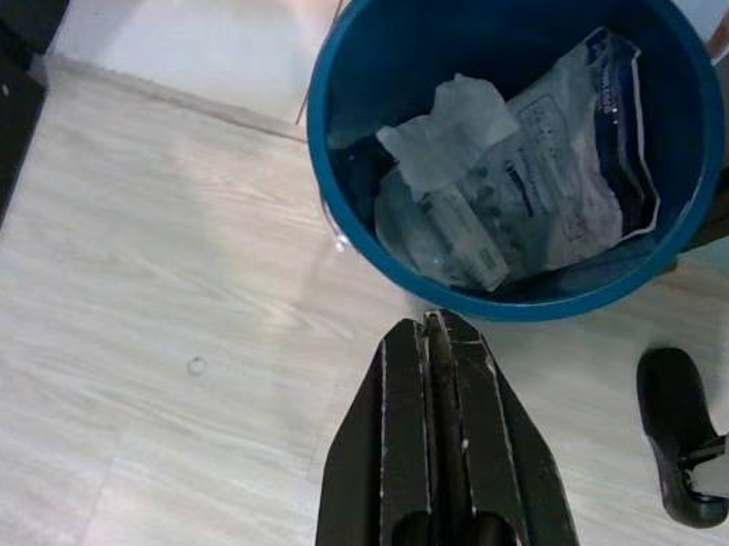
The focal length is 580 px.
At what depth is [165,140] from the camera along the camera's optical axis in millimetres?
732

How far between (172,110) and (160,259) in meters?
0.19

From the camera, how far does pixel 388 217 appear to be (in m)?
0.65

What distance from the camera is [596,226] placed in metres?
0.51

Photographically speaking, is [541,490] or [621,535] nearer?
[541,490]

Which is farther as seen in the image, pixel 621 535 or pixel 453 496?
pixel 621 535

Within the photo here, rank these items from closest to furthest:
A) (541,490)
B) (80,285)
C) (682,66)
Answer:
(541,490) < (682,66) < (80,285)

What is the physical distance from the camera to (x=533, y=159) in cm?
57.0

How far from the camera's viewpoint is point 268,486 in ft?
2.17

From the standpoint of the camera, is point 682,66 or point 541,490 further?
point 682,66

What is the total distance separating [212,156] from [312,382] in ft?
1.00

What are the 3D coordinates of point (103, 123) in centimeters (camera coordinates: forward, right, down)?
(74.3, -33.1, -19.0)

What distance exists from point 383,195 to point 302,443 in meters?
0.30

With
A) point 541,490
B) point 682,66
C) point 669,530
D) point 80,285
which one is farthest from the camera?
point 80,285

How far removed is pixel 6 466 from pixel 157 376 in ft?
0.67

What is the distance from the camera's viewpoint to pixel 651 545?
613 mm

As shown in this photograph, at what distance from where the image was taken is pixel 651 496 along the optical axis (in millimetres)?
621

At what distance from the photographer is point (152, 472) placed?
67.4 centimetres

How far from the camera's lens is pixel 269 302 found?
691 millimetres

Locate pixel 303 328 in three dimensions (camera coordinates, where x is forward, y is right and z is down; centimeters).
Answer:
(68.3, -7.1, 6.4)

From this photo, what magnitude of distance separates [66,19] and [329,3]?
13.69 inches

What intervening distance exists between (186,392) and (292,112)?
362 mm

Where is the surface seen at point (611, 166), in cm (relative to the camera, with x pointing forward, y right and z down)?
(46.3, 20.0, -8.7)
